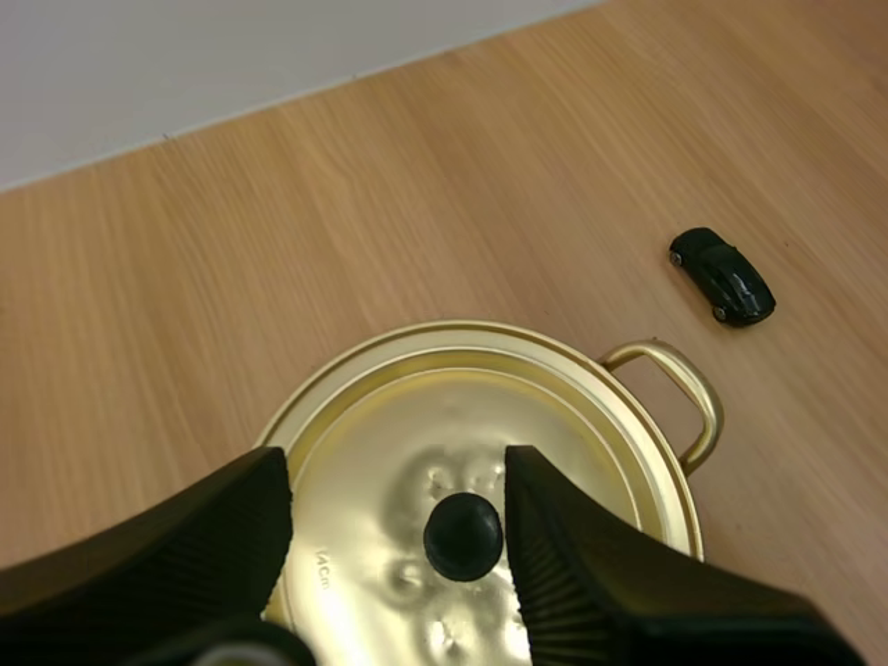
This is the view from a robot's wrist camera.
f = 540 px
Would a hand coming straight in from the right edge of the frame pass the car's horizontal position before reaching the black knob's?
yes
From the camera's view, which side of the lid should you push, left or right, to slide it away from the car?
right
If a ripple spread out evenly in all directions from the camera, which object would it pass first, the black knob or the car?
the black knob
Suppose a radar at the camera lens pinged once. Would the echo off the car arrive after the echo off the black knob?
yes
